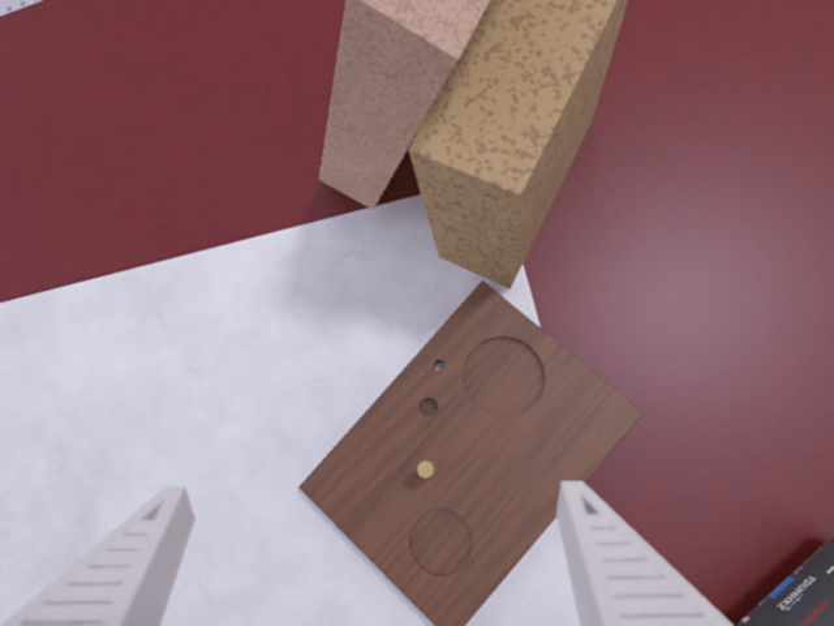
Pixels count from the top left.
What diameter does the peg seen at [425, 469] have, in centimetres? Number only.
0.9

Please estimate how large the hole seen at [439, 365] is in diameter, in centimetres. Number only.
0.7

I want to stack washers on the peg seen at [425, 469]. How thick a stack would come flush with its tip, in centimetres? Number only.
3.0

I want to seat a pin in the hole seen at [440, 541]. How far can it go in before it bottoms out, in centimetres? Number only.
0.3

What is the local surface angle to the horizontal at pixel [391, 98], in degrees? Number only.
90

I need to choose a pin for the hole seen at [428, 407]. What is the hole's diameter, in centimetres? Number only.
1.2

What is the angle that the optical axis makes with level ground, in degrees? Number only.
76

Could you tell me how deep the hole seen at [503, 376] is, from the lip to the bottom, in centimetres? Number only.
0.5

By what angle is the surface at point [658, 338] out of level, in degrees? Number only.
0

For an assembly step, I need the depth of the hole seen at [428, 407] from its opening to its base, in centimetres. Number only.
0.7

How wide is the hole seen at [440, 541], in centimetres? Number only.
3.8

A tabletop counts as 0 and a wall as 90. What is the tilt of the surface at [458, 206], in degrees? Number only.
90

